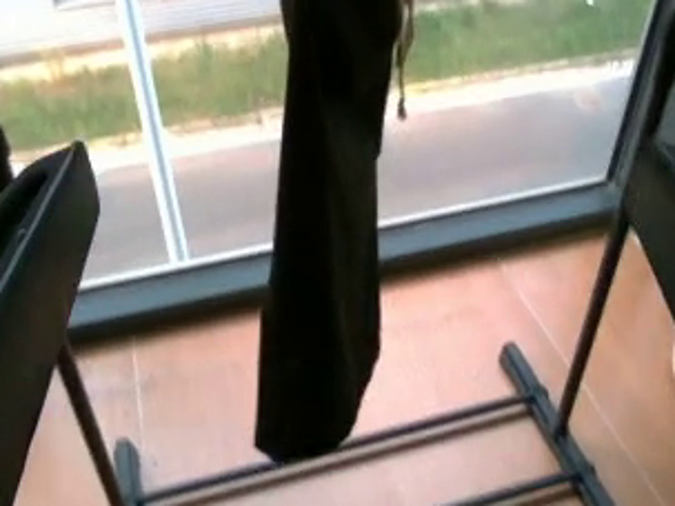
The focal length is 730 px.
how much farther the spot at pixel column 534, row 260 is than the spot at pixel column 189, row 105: 0.7 ft.
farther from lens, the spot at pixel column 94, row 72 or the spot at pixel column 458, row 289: The spot at pixel column 458, row 289.
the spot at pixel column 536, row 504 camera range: 4.1 ft.
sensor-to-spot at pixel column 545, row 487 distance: 4.1 ft.
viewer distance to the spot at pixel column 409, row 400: 4.6 ft.
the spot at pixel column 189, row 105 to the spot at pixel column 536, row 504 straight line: 3.2 ft.
